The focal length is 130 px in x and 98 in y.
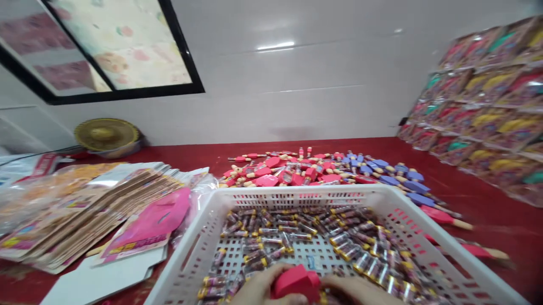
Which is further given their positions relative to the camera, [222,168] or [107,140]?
[107,140]

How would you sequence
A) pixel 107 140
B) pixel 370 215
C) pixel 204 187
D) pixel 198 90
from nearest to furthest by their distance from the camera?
pixel 370 215, pixel 204 187, pixel 198 90, pixel 107 140

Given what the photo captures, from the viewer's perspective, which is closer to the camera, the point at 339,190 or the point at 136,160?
the point at 339,190

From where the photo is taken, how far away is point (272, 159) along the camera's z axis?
0.643 m

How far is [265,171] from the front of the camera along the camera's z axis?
23.83 inches

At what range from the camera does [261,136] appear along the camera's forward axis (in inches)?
71.84

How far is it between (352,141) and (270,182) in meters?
0.893

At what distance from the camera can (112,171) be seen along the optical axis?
2.484 feet

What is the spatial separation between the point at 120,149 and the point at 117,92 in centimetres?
58.8

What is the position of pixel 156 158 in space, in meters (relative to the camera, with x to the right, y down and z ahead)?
(-1.003, 0.069, 1.208)

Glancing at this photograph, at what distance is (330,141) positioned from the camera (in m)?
1.087

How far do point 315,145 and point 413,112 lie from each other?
725 mm

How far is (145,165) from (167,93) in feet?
2.414

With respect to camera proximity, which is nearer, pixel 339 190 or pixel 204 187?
pixel 339 190

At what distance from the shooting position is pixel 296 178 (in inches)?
21.77

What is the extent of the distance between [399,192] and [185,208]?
0.779m

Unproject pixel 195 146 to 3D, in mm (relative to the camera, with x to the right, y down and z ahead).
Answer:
(-731, -85, 1360)

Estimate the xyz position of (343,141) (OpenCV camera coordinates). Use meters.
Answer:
(0.612, -0.126, 1.074)

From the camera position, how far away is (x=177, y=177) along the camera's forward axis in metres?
0.829

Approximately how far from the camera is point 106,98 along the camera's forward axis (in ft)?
3.588

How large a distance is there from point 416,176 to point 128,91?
1.995 meters

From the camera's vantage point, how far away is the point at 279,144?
3.824 ft

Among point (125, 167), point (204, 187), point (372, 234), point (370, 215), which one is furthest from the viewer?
point (125, 167)
